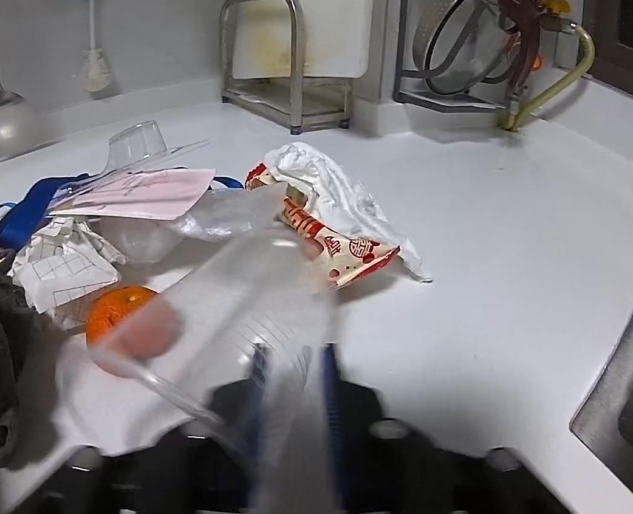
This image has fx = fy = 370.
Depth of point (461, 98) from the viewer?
approx. 43.4 cm
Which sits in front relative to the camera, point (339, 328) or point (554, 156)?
point (339, 328)
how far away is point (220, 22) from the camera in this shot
approx. 46.7 cm
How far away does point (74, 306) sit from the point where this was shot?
approx. 13.6 cm
